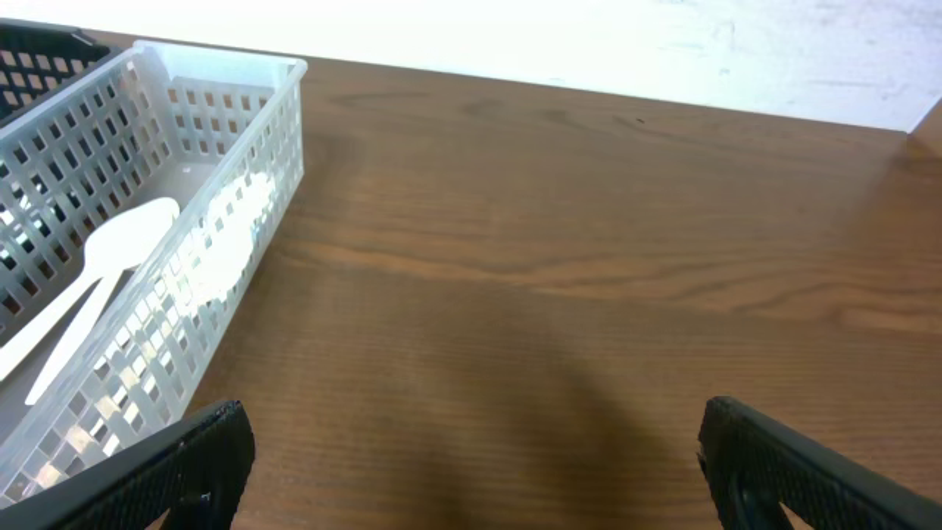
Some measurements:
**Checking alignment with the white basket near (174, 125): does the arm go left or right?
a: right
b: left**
b: left

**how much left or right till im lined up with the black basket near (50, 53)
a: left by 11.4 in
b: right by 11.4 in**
a: left by 11.4 in

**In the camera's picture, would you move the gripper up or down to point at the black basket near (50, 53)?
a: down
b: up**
b: up

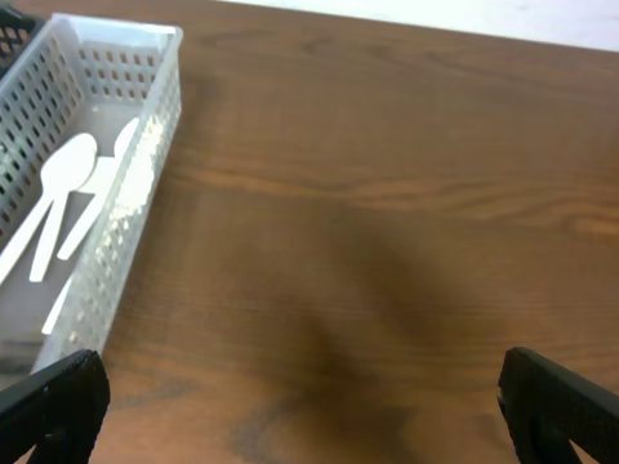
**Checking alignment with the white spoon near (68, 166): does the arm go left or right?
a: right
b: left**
b: left

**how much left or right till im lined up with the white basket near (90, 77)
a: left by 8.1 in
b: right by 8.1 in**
a: left by 8.1 in

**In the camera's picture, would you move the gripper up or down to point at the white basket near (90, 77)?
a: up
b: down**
a: up

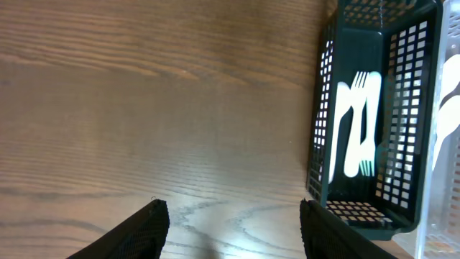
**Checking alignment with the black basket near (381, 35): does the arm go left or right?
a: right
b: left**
a: right

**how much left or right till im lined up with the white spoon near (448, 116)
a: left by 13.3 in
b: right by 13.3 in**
b: right by 13.3 in

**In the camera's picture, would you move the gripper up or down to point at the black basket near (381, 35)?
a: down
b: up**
b: up

